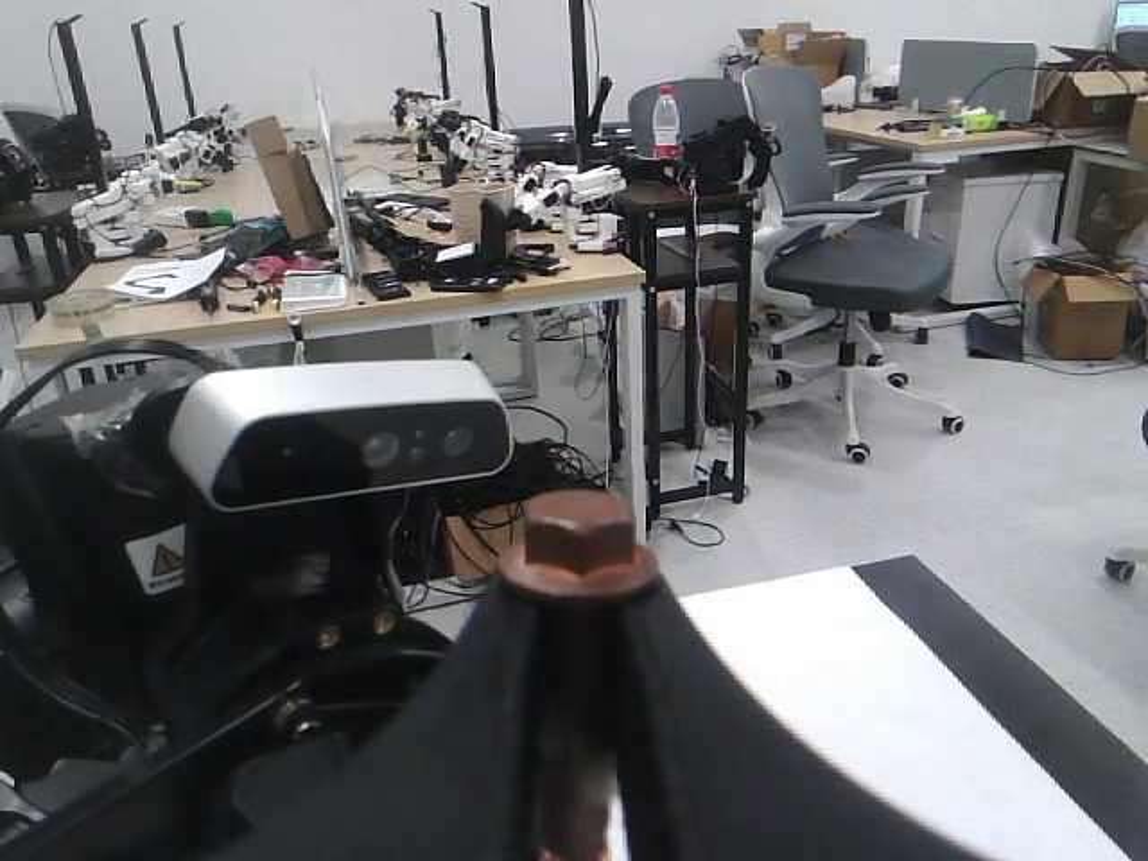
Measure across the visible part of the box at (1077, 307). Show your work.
Real size ≈ 27.9 cm
Edge pixels: (1071, 358), (1081, 275)
Apparent size = sqrt((1081 - 1071)^2 + (358 - 275)^2) = 84 px
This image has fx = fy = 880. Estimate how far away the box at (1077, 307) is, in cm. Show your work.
Distance = focal length * real size / apparent size = 880 * 27.9 / 84 = 292.3 cm
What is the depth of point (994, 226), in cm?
328.3
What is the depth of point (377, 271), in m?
1.866
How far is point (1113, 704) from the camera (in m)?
1.599
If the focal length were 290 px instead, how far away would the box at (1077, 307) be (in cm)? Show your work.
Distance = focal length * real size / apparent size = 290 * 27.9 / 84 = 96.3 cm
